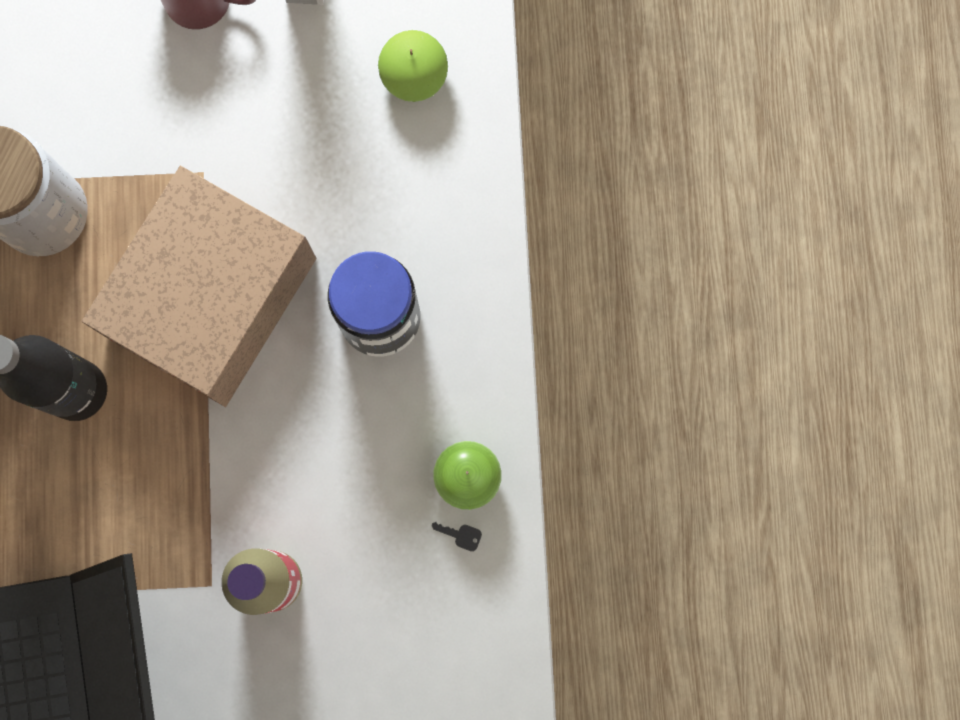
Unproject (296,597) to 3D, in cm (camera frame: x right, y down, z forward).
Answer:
(-17.1, 22.1, 131.3)

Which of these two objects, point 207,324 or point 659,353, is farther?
point 659,353

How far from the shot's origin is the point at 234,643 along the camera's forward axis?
51.69 inches

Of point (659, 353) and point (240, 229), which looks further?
point (659, 353)

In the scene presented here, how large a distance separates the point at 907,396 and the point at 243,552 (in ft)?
4.538

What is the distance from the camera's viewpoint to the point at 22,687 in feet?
4.246

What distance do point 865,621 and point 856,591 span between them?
0.158ft

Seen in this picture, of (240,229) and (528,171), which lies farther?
(528,171)

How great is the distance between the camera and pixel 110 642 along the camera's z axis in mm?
1193

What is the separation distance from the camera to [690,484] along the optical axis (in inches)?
88.46

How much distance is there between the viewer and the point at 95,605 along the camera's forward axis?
4.034 feet

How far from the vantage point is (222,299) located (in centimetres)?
126.9

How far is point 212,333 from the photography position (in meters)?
1.264

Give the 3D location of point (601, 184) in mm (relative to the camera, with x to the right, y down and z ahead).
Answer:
(200, -289, 2321)

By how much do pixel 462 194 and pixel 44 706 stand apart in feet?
2.032

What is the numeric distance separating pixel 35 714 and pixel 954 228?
1.654 meters

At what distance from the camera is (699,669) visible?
86.74 inches
